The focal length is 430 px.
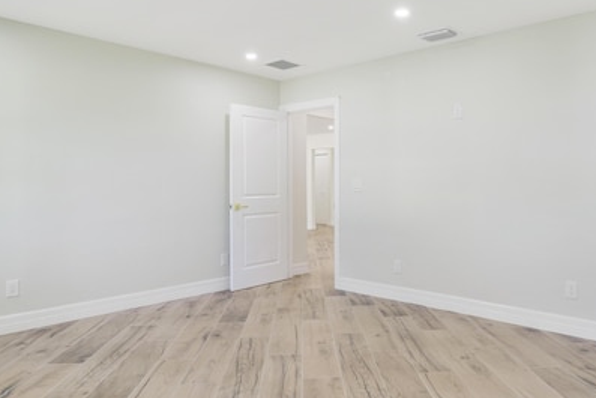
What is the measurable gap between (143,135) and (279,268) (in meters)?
2.17

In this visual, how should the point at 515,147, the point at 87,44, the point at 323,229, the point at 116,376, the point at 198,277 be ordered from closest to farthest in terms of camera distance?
the point at 116,376
the point at 515,147
the point at 87,44
the point at 198,277
the point at 323,229

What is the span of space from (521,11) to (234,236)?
11.8ft

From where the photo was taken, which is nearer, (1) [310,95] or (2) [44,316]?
(2) [44,316]

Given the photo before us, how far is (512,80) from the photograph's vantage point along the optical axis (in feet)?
11.2

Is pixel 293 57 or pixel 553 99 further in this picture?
pixel 293 57

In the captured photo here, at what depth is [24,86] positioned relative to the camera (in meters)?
3.84

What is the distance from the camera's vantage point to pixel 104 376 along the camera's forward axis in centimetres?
289

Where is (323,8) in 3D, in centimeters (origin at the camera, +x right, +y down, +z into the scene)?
(21, -144, 314)

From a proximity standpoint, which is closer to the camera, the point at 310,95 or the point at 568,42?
the point at 568,42

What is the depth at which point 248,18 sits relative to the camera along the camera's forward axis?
11.2 feet

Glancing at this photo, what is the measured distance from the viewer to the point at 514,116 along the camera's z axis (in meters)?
3.43

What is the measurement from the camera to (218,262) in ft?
16.4

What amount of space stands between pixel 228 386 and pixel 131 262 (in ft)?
7.25

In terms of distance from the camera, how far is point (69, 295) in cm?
411

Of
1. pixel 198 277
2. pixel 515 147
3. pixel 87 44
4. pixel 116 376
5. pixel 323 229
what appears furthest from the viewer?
pixel 323 229

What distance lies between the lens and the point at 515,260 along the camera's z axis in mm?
3450

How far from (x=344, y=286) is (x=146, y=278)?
6.74ft

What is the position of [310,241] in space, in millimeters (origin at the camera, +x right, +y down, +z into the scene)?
(307, 863, 9037)

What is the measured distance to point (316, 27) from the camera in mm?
3562

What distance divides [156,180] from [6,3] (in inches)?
73.4

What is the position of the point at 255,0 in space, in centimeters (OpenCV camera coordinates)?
(-29, -144, 308)

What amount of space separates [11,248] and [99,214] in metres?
0.69
